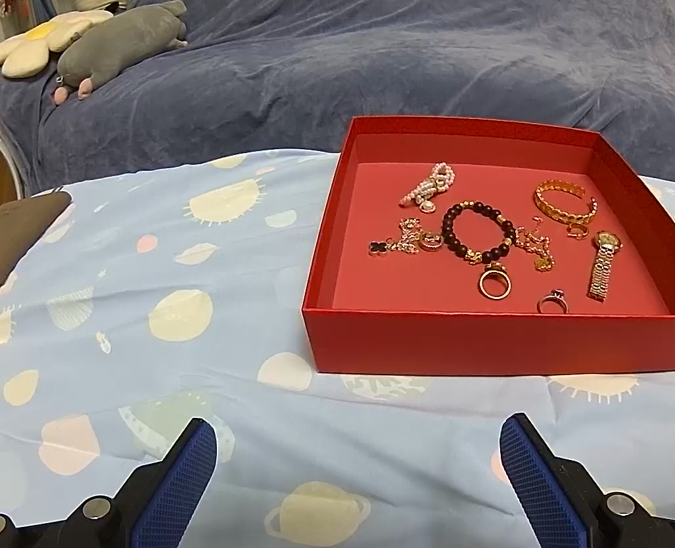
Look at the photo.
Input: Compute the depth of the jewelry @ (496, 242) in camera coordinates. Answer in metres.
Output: 0.282
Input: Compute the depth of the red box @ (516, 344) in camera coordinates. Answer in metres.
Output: 0.179
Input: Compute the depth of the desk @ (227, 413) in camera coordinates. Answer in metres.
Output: 0.186
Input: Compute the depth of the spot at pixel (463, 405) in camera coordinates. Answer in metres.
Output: 0.187
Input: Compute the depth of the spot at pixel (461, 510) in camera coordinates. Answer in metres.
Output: 0.149
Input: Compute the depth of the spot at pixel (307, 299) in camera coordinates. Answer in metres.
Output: 0.188
